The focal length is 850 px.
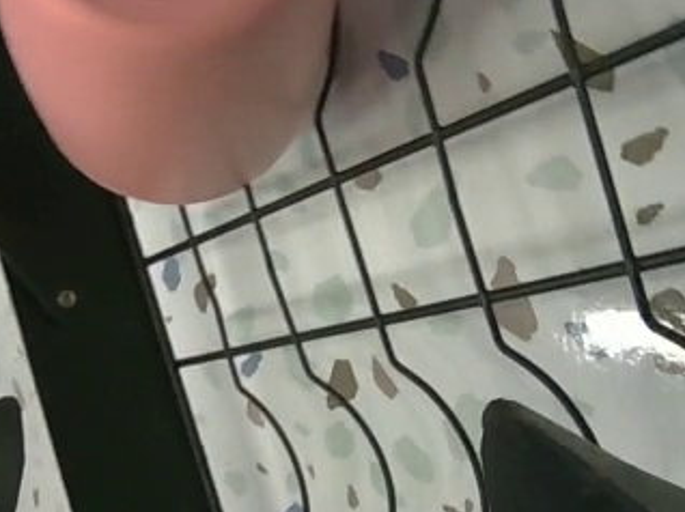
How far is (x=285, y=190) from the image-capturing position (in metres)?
0.266

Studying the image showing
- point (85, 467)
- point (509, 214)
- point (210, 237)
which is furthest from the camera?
point (210, 237)

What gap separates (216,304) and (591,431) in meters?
0.150

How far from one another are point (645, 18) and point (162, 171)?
0.342 ft

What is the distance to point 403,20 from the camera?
22.0 centimetres

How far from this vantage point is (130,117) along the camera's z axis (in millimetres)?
162

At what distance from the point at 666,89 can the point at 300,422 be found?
0.162 metres

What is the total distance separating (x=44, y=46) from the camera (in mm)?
146

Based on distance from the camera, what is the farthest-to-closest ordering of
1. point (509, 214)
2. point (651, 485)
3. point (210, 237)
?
point (210, 237), point (509, 214), point (651, 485)

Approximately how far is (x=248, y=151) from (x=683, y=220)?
0.093m

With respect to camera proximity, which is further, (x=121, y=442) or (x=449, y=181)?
(x=121, y=442)

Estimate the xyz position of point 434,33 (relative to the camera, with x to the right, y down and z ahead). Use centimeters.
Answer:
(2.2, -5.4, 21.4)

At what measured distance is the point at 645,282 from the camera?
187mm

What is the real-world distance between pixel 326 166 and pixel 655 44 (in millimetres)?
101

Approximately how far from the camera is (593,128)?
0.189 metres

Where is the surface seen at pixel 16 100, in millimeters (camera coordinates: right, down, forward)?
(-100, -48, 255)

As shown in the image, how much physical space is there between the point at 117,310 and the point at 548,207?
141mm

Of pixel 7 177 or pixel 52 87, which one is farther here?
pixel 7 177

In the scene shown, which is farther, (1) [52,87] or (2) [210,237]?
(2) [210,237]

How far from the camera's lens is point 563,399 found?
0.680 ft

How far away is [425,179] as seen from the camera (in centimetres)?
22.5

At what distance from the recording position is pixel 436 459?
0.243 m

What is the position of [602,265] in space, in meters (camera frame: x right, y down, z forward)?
(0.057, 0.002, 0.194)
